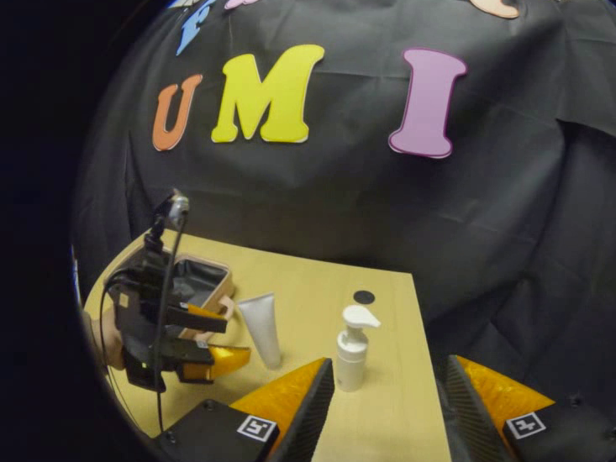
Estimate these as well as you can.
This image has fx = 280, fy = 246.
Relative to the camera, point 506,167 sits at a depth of 24.5 inches.
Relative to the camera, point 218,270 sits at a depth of 25.7 inches.
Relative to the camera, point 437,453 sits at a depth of 10.2 inches.
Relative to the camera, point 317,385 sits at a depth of 4.2 inches.
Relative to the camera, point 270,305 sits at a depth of 15.9 inches.
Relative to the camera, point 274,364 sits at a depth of 17.6 inches.
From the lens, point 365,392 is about 15.6 inches away.
